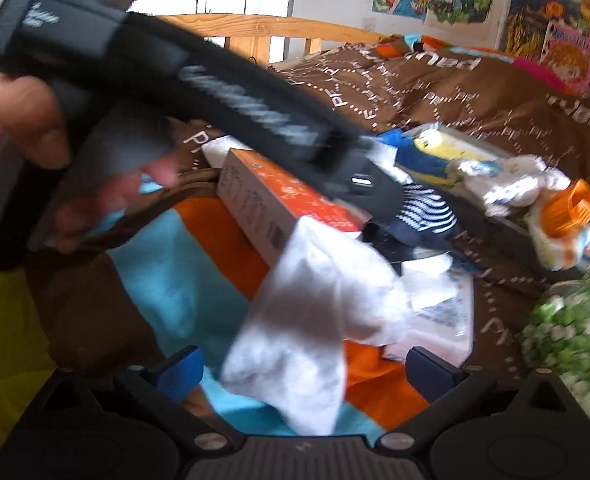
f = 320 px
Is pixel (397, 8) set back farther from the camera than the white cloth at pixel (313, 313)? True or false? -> True.
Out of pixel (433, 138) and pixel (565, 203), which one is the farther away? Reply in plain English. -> Comparing pixel (433, 138) with pixel (565, 203), the object at greater depth is pixel (433, 138).
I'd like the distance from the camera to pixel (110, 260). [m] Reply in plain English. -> The z-distance from the camera to pixel (110, 260) is 0.187 meters.
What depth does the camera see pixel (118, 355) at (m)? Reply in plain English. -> The range from the camera to pixel (118, 355) is 0.148 meters.
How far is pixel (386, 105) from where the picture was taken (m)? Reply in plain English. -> Pixel (386, 105) lies at roughly 0.546 meters from the camera.
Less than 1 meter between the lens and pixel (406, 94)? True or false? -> True.
